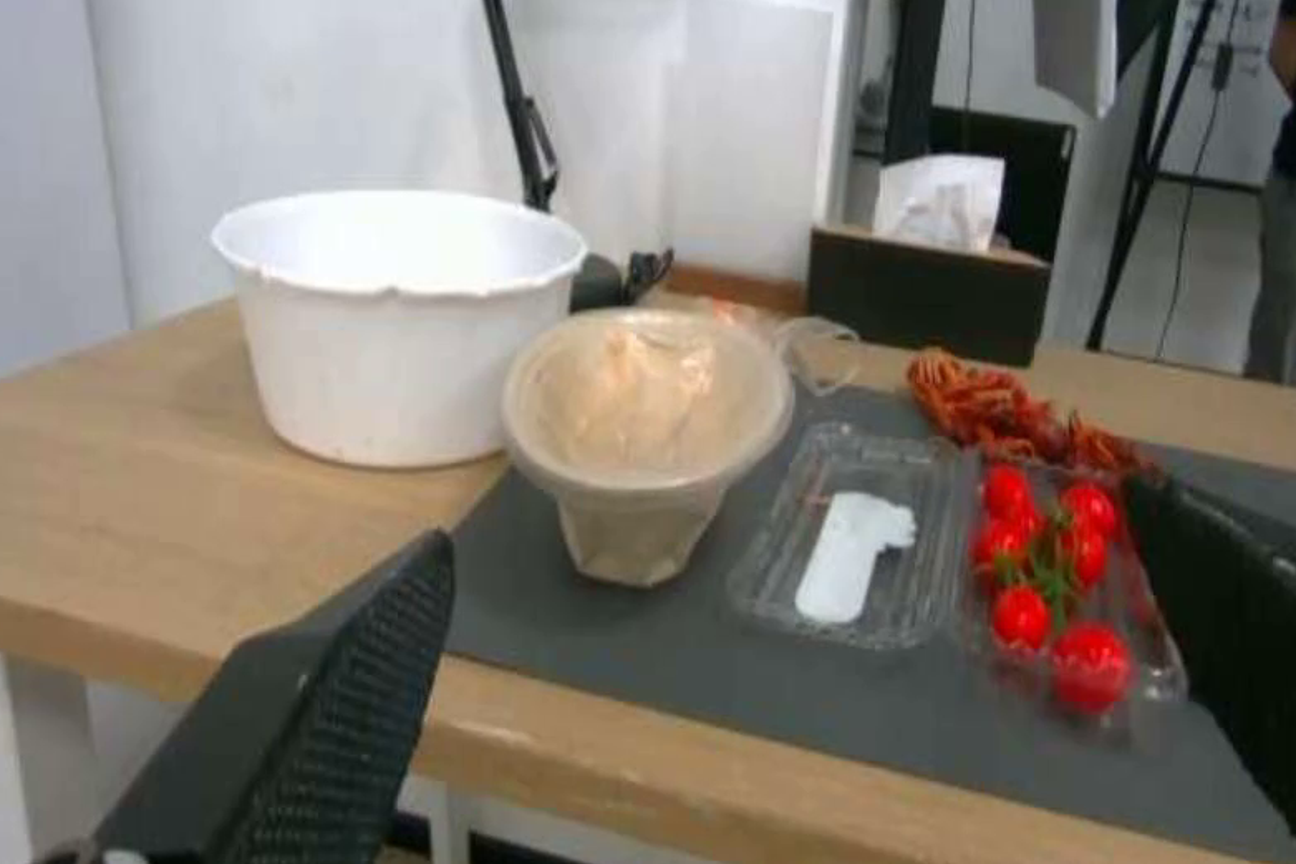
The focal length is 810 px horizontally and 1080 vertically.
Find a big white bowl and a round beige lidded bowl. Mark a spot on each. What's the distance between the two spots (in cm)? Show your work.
Big white bowl: at (391, 317), depth ≈ 45.2 cm
Round beige lidded bowl: at (642, 407), depth ≈ 50.6 cm
Difference across the image ≈ 14.0 cm
Depth difference = 50.6 - 45.2 = 5.4 cm
Total distance = √(difference across the image² + depth difference²) = √(14.0² + 5.4²) = 15.0 cm
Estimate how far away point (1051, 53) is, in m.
1.519
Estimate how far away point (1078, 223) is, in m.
2.642
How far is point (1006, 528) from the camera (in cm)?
44.9
